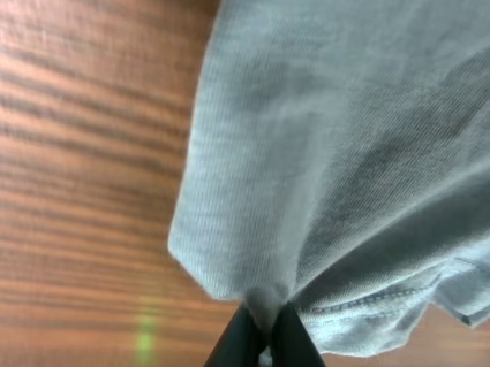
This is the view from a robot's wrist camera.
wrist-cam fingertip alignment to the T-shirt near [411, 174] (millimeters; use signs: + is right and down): 35, -36
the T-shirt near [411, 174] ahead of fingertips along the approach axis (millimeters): 10
